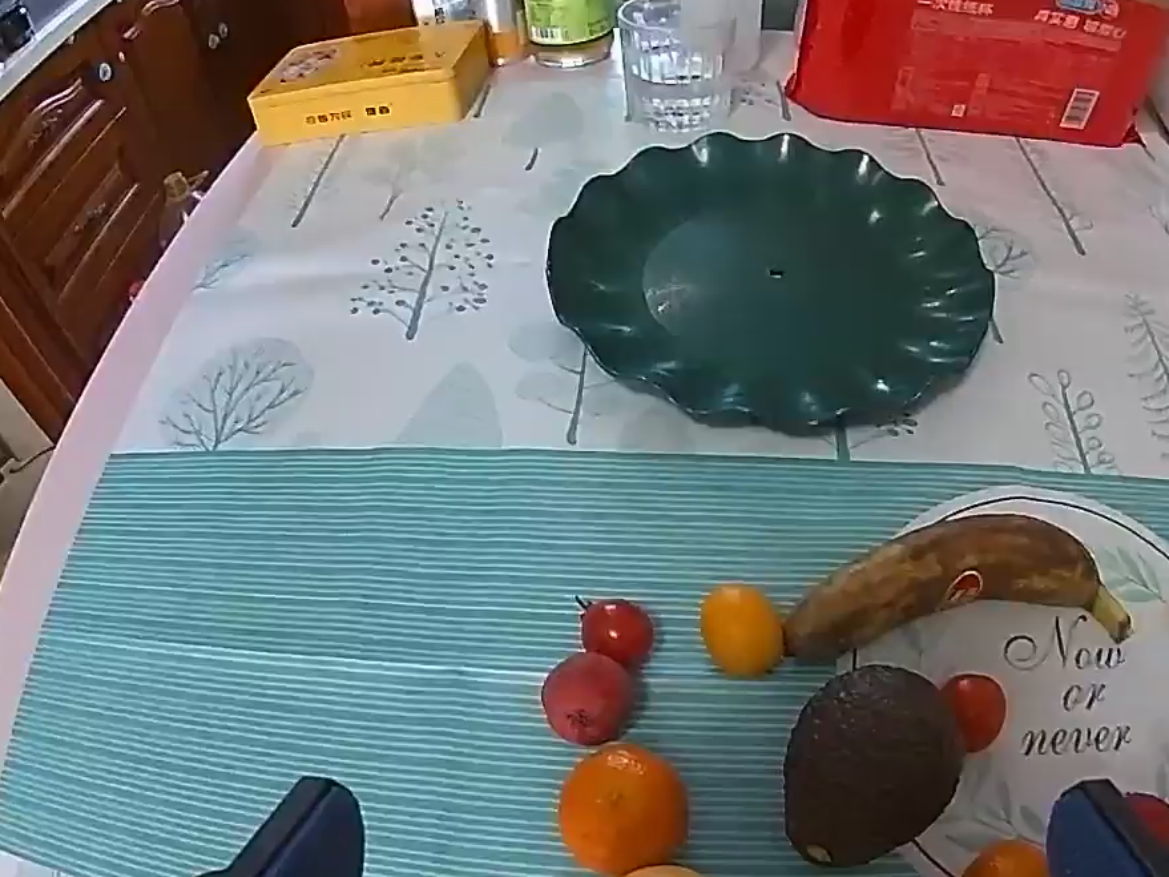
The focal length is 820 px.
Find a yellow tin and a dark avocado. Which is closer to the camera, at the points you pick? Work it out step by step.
Yellow tin: pixel (416, 76), depth ≈ 50.6 cm
Dark avocado: pixel (874, 755), depth ≈ 25.0 cm
Compare the depths: 25.0 < 50.6
Closer: dark avocado
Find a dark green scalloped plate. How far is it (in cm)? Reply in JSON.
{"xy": [793, 286], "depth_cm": 43.1}
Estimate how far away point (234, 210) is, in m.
0.497
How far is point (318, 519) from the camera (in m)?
0.358
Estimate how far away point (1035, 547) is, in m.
0.319
